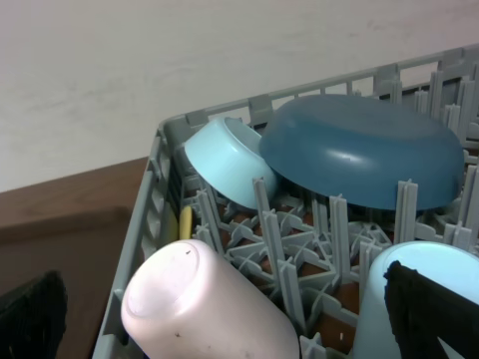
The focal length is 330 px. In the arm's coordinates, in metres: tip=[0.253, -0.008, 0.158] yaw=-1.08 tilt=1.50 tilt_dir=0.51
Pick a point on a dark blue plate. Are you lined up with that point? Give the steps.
Dark blue plate: pixel (347, 144)
Going straight down, the gripper lands: below the image
Error right in the image ≈ 0.096 m
Error up in the image ≈ 0.189 m
Image right, in the arm's axes = (cos(yaw), sin(yaw)) = (cos(-1.08), sin(-1.08)) = (0.471, -0.882)
Image up, in the arm's axes = (-sin(yaw), cos(yaw)) = (0.882, 0.471)
Move = error right · image right + error up · image up = 0.096 · (0.471, -0.882) + 0.189 · (0.882, 0.471) = (0.212, 0.004) m
Target = tip + move = (0.253, -0.008) + (0.212, 0.004) = (0.465, -0.004) m
Length of the move = √(0.212² + 0.004²) = 0.212 m
Lined up (within 0.02 m)? 0.212 ≥ 0.02, so no
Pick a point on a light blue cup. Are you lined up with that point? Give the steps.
Light blue cup: pixel (221, 149)
Going straight down, the gripper lands: below the image
Error right in the image ≈ -0.016 m
Error up in the image ≈ 0.236 m
Image right, in the arm's axes = (cos(yaw), sin(yaw)) = (cos(-1.08), sin(-1.08)) = (0.471, -0.882)
Image up, in the arm's axes = (-sin(yaw), cos(yaw)) = (0.882, 0.471)
Move = error right · image right + error up · image up = -0.016 · (0.471, -0.882) + 0.236 · (0.882, 0.471) = (0.201, 0.125) m
Target = tip + move = (0.253, -0.008) + (0.201, 0.125) = (0.454, 0.117) m
Length of the move = √(0.201² + 0.125²) = 0.237 m
Lined up (within 0.02 m)? 0.237 ≥ 0.02, so no
